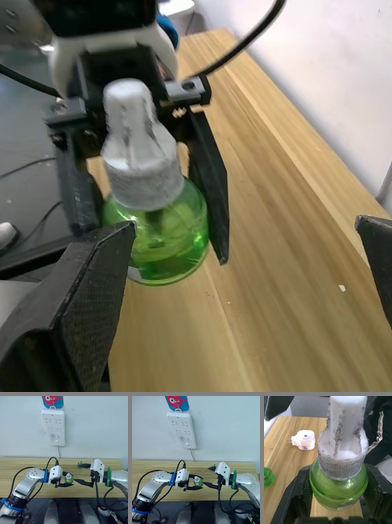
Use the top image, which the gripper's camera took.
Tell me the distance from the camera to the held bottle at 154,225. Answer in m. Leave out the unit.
0.125
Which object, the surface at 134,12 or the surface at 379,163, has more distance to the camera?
surface at 379,163
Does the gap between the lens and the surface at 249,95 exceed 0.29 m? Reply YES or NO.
YES.
